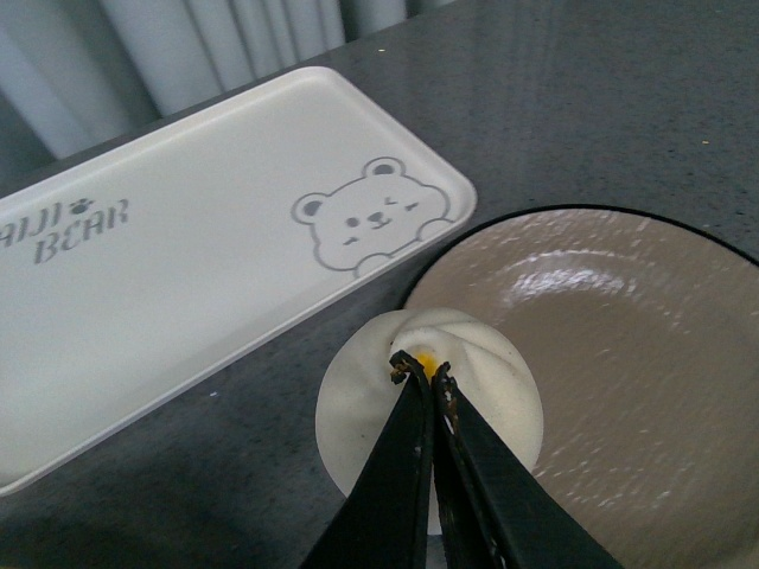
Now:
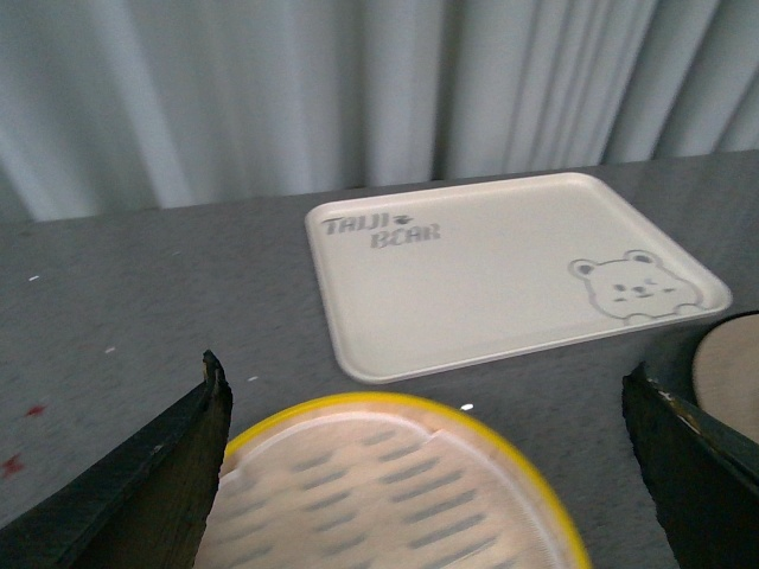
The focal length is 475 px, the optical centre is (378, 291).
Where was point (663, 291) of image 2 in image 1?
[405, 210]
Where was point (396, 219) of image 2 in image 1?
[72, 208]
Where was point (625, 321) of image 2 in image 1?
[356, 272]
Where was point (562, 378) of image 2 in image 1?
[271, 388]
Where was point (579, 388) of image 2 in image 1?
[291, 395]
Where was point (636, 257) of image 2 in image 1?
[376, 170]
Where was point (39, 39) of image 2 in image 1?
out of view
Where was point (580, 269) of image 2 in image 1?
[305, 210]
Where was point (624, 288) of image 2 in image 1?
[357, 222]
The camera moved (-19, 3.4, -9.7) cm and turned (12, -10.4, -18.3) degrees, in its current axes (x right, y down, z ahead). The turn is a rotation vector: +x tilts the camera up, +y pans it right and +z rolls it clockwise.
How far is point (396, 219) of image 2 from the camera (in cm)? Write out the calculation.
Same point in image 1: (72, 208)
Lens distortion: small
With the camera's turn undone = (72, 208) rotated by (-12, 10.4, 18.3) degrees = (209, 241)
Parallax in x = 209 − 396 = -187 px
Pixels from centre = 209 − 378 = -169 px
Depth = (focal length × move right − pixels from centre × move ahead) / parallax = (475 × (-19) − (-169) × (-9.7)) / (-187) = (-9025 − 1639.3) / (-187) = -10664.3 / (-187) = 57.0 cm
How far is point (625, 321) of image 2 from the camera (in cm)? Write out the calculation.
Same point in image 1: (356, 272)
Lens distortion: small
With the camera's turn undone = (356, 272) rotated by (-12, 10.4, 18.3) degrees = (433, 379)
Parallax in x = 433 − 625 = -192 px
Pixels from centre = 433 − 378 = 55 px
Depth = (focal length × move right − pixels from centre × move ahead) / parallax = (475 × (-19) − 55 × (-9.7)) / (-192) = (-9025 − (-533.5)) / (-192) = -8491.5 / (-192) = 44.2 cm
